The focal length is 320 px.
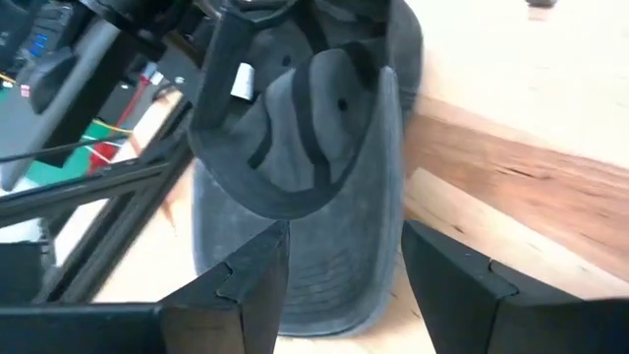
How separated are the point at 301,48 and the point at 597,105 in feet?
0.746

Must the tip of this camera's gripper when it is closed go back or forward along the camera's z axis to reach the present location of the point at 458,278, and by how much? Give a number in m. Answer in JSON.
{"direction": "back", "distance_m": 0.038}

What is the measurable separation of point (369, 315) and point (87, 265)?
0.359 meters

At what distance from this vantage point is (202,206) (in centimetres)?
24.7

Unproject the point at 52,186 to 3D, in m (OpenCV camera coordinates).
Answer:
(-0.249, 0.008, 0.293)

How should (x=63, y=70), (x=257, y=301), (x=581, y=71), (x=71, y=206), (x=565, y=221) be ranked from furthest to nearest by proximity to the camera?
(x=63, y=70), (x=71, y=206), (x=581, y=71), (x=565, y=221), (x=257, y=301)

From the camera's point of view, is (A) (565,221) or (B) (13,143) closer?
(A) (565,221)

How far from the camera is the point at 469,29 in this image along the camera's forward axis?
21.7 centimetres

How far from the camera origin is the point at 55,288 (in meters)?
0.376

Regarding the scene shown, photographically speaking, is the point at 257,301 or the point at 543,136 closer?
the point at 257,301

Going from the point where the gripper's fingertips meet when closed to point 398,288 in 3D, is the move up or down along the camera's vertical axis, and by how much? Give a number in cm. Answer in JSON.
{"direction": "down", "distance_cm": 4.3}

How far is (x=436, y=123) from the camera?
0.203 m

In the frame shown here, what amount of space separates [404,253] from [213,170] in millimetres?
194

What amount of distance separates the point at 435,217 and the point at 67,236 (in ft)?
1.667

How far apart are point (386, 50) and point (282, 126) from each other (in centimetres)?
10.0

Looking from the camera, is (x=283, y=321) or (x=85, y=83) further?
(x=85, y=83)

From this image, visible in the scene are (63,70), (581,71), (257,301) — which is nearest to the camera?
(257,301)

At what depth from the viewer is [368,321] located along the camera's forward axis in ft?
0.510

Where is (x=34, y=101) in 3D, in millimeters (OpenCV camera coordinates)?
(-481, -128, 530)

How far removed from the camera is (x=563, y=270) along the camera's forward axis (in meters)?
0.140

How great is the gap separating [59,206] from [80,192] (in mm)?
21

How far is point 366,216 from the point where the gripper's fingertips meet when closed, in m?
0.056

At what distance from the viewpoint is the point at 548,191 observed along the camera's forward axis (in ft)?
0.506

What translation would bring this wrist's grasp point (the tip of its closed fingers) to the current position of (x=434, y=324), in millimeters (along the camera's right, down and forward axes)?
(19, 20, -27)

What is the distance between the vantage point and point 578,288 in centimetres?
13.5

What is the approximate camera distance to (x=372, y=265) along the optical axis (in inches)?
5.87

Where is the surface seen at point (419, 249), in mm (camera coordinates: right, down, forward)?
(28, 20, 90)
